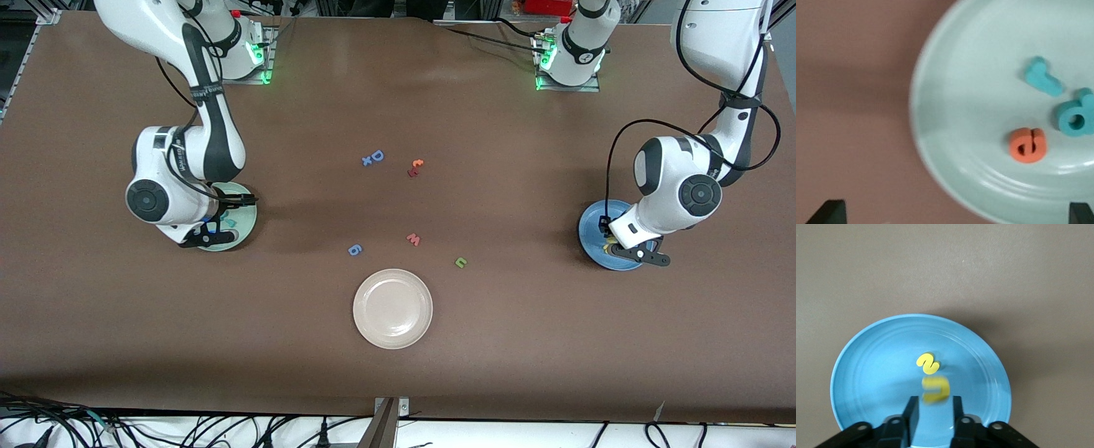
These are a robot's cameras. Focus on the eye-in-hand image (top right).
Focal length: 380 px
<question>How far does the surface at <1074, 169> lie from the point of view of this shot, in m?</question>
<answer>0.270</answer>
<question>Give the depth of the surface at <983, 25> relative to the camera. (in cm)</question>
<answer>21.6</answer>
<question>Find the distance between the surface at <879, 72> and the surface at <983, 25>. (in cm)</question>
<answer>7.8</answer>
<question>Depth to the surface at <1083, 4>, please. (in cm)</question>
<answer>20.5</answer>
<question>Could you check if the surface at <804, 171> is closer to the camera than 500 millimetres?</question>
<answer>yes</answer>
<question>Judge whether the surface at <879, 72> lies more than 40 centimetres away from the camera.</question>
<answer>no</answer>
